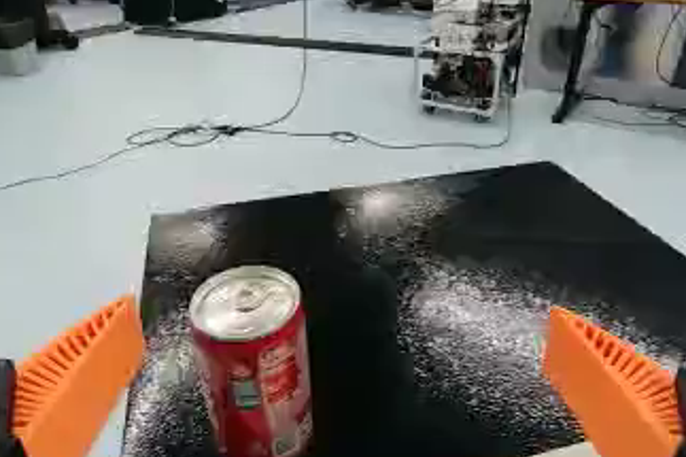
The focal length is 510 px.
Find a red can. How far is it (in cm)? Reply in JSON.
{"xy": [247, 315], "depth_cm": 26.2}
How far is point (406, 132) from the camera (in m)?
2.801
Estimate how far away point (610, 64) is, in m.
3.208
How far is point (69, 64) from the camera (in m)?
3.946
